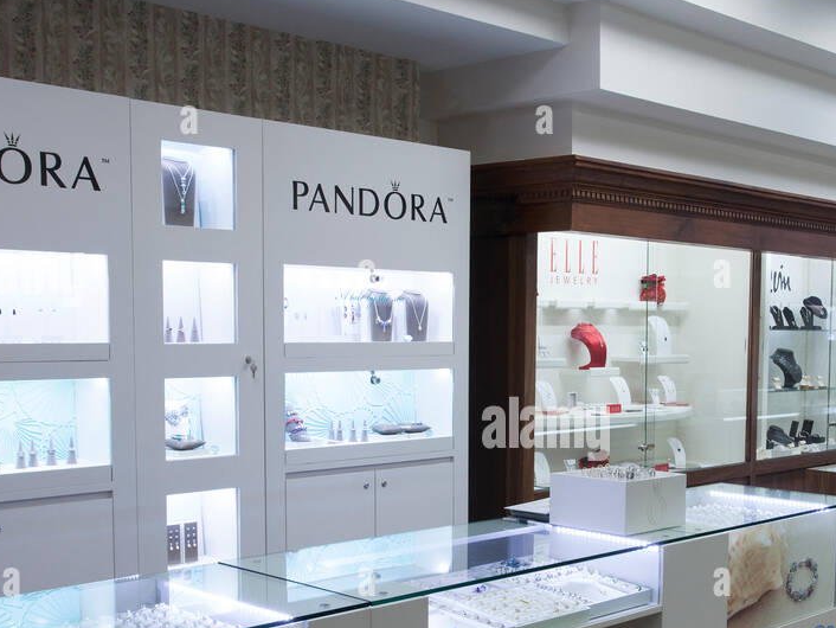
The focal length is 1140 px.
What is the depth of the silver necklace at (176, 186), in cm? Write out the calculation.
Opposite edges: (178, 160), (178, 220)
Actual size ≈ 22.1 cm
Size in pixels = 220 − 160 = 60 px
Depth = focal length × actual size ÷ size in pixels = 1140 × 22.1 ÷ 60 = 419.9 cm
